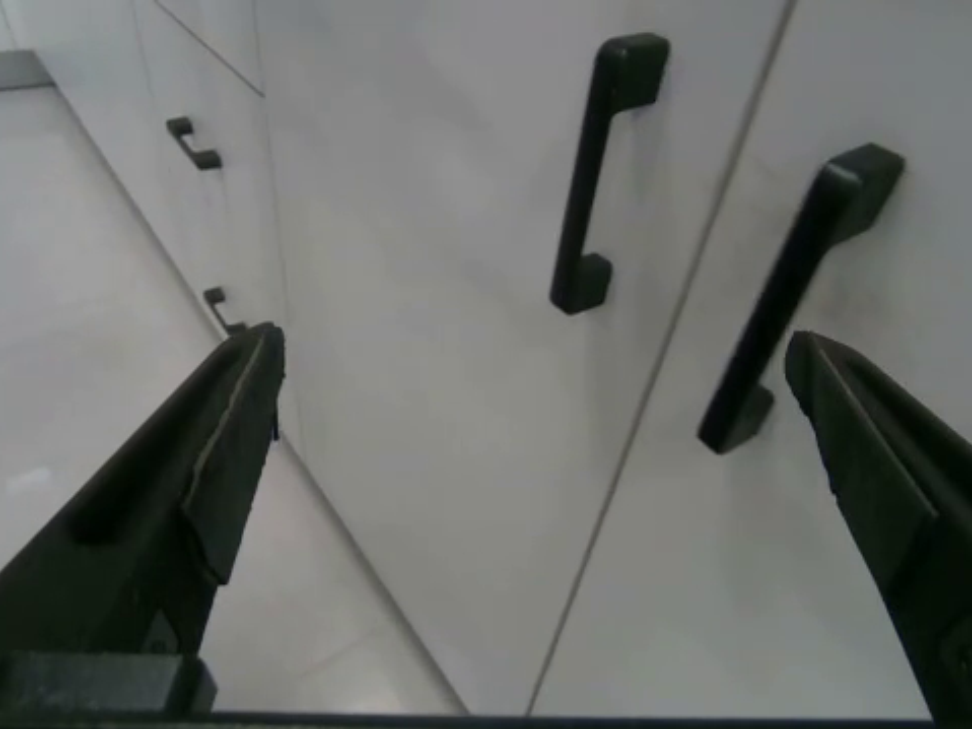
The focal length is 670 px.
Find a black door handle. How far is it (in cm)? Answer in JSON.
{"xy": [851, 189], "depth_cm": 16.2}
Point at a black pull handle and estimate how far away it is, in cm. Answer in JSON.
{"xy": [626, 68], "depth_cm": 20.6}
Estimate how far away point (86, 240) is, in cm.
128.1
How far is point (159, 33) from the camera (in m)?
0.718
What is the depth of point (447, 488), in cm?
46.9
